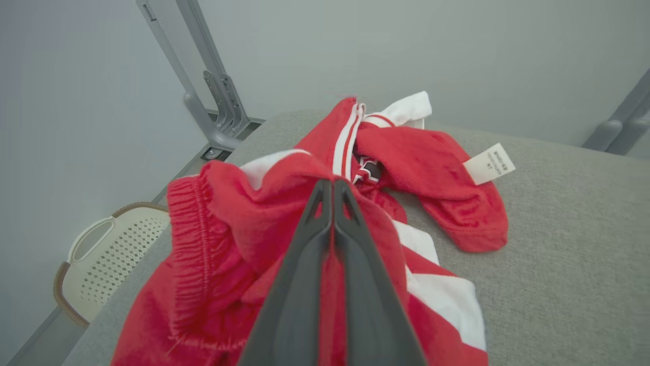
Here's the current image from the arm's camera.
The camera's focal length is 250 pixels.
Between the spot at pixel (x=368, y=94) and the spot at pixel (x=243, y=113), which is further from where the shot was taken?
The spot at pixel (x=243, y=113)

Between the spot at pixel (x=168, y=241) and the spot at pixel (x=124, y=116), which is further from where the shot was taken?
The spot at pixel (x=124, y=116)

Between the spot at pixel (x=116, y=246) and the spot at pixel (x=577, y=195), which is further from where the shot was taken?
The spot at pixel (x=116, y=246)

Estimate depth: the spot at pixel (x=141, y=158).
About 59.0 centimeters

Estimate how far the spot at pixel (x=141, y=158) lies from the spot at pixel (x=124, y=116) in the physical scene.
About 10.7 centimeters

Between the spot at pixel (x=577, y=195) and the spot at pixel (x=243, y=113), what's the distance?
About 78.5 centimeters

